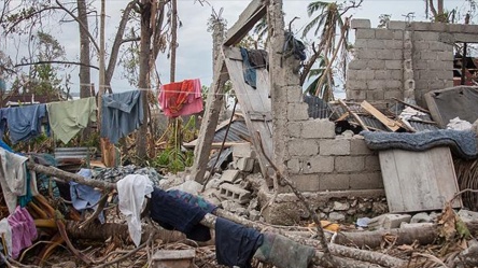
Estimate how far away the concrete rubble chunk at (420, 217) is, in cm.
790.0
